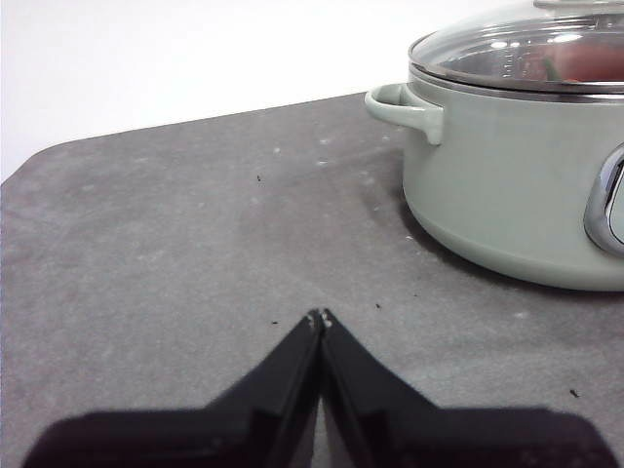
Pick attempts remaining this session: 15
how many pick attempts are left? There are 15 pick attempts left.
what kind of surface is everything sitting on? It's a dark grey, slightly speckled tabletop.
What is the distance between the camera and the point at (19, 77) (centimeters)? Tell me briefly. The scene depth at the point at (19, 77) is 67.3cm.
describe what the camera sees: A pale green pot-like cooker with a glass lid sits at the right of a grey tabletop, with dark gripper fingers at the bottom of the frame.
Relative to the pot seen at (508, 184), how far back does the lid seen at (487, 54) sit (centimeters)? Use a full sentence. Along the depth axis, the lid seen at (487, 54) lies beyond the pot seen at (508, 184) by 12.1cm.
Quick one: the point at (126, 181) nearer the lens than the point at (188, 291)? No.
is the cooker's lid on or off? on, closed
